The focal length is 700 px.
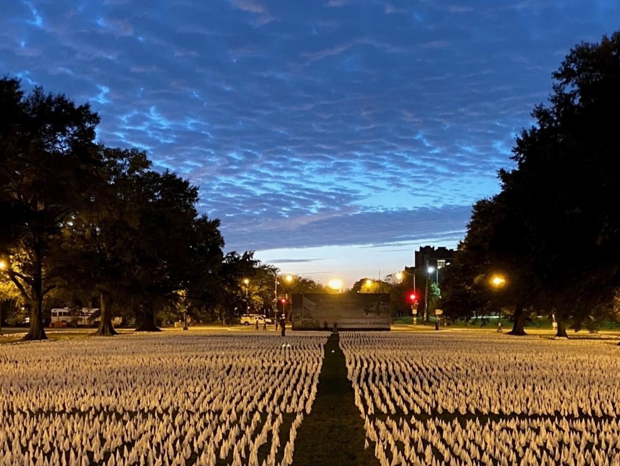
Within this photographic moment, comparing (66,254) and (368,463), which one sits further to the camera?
(66,254)

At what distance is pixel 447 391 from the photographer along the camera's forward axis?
13530mm

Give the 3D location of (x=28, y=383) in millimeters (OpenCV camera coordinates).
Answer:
(-5978, 3212, 14642)

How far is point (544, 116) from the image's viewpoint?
3276cm

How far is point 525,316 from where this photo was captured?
57.3m

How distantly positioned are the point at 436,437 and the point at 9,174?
83.9ft

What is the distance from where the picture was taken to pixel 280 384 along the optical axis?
14.9 metres

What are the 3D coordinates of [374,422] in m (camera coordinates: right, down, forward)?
(0.95, 2.78, 9.97)

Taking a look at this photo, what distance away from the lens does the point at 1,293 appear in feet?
148

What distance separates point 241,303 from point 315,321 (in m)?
8.46

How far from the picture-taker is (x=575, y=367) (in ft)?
62.9

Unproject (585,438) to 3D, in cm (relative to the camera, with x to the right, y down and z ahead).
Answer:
(346, 257, 850)

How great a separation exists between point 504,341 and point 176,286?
25.4 m

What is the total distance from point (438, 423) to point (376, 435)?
4.44ft

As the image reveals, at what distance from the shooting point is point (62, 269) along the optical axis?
45068 mm

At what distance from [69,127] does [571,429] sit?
1280 inches

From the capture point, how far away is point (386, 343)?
114 ft

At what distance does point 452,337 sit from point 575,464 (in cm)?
3767

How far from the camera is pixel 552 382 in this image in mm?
15090
